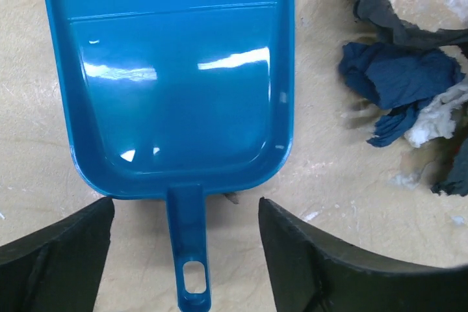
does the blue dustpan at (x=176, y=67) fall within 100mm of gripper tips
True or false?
True.
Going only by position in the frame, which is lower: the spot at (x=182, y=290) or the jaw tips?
The spot at (x=182, y=290).
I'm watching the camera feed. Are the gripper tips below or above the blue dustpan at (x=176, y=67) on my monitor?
Below.
